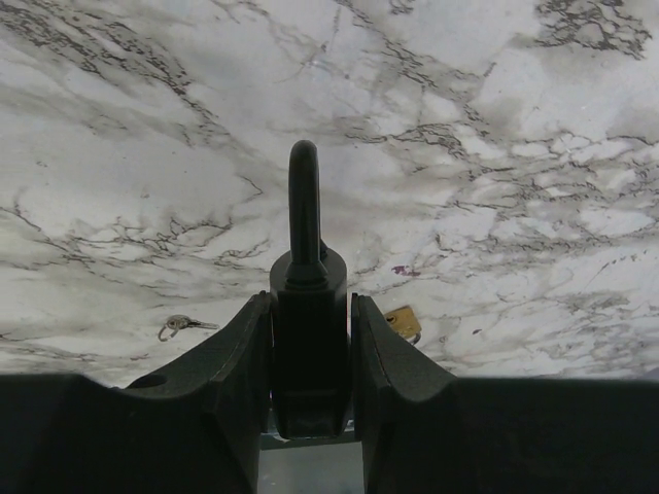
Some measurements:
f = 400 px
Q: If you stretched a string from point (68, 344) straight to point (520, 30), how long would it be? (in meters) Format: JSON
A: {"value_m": 0.314}
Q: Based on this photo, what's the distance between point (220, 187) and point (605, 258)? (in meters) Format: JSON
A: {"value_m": 0.312}
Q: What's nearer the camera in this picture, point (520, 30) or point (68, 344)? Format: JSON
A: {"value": "point (520, 30)"}
